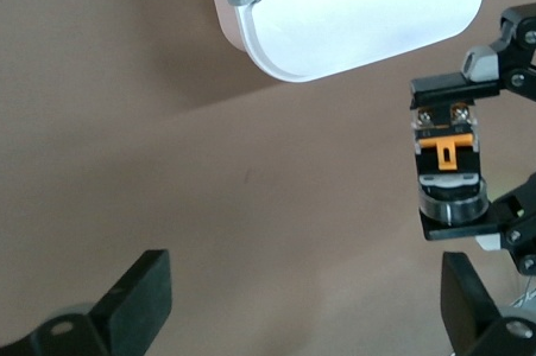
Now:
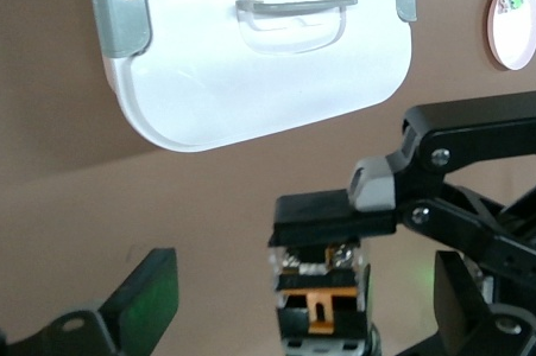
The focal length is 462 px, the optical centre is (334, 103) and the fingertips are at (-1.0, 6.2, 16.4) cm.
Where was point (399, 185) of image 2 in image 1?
[501, 61]
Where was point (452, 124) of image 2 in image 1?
out of view
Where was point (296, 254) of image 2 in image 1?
[429, 114]
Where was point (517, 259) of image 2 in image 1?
out of view
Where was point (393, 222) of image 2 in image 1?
[498, 88]
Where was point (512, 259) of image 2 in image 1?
out of view
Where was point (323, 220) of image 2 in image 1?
[448, 87]
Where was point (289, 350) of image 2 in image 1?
[425, 182]
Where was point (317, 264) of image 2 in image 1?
[444, 120]
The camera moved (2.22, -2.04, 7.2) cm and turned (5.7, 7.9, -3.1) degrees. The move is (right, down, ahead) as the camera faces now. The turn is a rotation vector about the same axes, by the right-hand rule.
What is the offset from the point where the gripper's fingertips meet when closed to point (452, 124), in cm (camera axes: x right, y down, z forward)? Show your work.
Match in image 1: out of view, so can't triangulate
Estimated depth: about 15.7 cm
Right of the camera = (x - centre x) * depth / focal length = (452 - 334) * 15.7 / 462 = 4.0 cm
Down from the camera = (y - centre y) * depth / focal length = (124 - 103) * 15.7 / 462 = 0.7 cm
From the fingertips = (right, down, depth) - fingertips = (4.0, 0.7, 15.7) - (-1.0, 6.2, 16.4) = (5.0, -5.5, -0.7) cm
Is that point where the fingertips would close? no
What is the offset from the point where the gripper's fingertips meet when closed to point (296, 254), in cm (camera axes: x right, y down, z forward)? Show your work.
Match in image 1: (429, 114)
Lens distortion: small
Without the rotation = (429, 114) rotated by (-5.7, -7.9, 3.1) degrees = (363, 163)
Shift in y = 163 - 254 = -91 px
Pixels from centre = 163 - 103 = 60 px
Depth = (focal length * move down - pixels from centre * move ahead) / shift = (462 * (-2.04) - 60 * 7.2) / (-91) = (-942.48 - 432) / (-91) = -1374.48 / (-91) = 15.1 cm
Right of the camera = (x - centre x) * depth / focal length = (296 - 334) * 15.1 / 462 = -1.2 cm
Down from the camera = (y - centre y) * depth / focal length = (254 - 103) * 15.1 / 462 = 4.9 cm
From the fingertips = (right, down, depth) - fingertips = (-1.2, 4.9, 15.1) - (-1.0, 6.2, 16.4) = (-0.2, -1.3, -1.3) cm
Is that point where the fingertips would close? maybe
